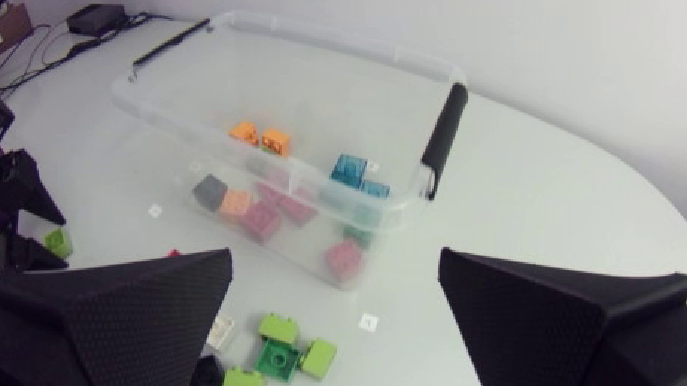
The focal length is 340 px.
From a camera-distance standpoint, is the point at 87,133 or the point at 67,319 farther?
the point at 87,133

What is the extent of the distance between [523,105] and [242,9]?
63.1 centimetres

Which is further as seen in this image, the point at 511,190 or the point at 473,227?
the point at 511,190

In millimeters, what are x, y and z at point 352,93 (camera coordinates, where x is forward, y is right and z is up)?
(342, 9, 104)

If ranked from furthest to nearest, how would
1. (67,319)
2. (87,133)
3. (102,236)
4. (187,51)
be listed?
(87,133)
(102,236)
(187,51)
(67,319)

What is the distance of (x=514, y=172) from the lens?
45.1 centimetres

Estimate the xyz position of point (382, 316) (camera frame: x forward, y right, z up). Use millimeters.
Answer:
(317, 38, -122)

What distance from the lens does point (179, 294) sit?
7.1cm

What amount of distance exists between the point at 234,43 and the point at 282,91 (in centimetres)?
8.4

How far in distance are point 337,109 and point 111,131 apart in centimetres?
39.0

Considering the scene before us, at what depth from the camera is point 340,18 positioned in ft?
1.953

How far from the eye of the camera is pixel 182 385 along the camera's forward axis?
0.068m

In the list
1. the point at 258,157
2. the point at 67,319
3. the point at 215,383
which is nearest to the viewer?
the point at 67,319

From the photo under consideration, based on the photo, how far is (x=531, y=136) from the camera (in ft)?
1.666

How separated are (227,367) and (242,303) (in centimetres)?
6.8

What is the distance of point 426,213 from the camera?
1.309 ft

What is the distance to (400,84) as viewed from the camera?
312 millimetres

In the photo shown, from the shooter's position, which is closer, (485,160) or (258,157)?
(258,157)

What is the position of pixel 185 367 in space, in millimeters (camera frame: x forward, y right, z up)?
(71, -39, -45)

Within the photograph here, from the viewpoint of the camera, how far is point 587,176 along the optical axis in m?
0.457

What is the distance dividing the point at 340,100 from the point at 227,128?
162mm

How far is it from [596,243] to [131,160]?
2.212 ft

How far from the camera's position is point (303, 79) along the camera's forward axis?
35.8cm
